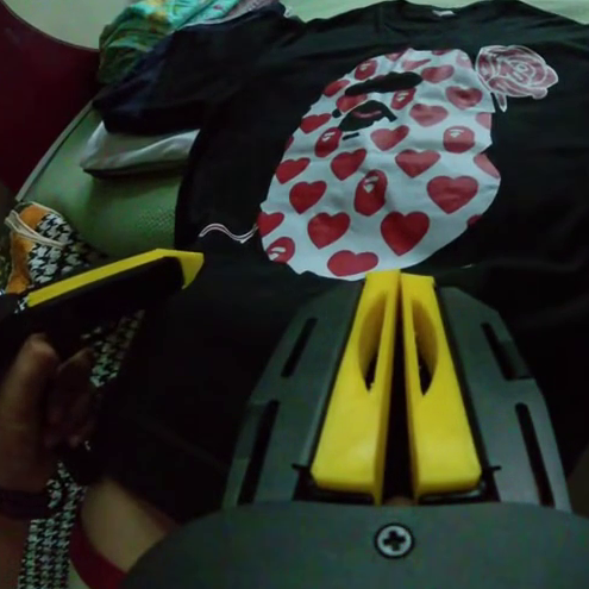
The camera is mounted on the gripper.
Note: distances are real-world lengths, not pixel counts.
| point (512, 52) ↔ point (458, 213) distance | 26.6 centimeters. |
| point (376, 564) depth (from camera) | 4.2 centimeters. |
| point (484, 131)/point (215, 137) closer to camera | Point (484, 131). |
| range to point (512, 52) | 27.6 centimeters. |
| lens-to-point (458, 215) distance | 22.5 centimeters. |
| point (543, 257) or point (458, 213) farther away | Point (458, 213). |
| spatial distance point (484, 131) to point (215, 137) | 34.3 centimeters. |
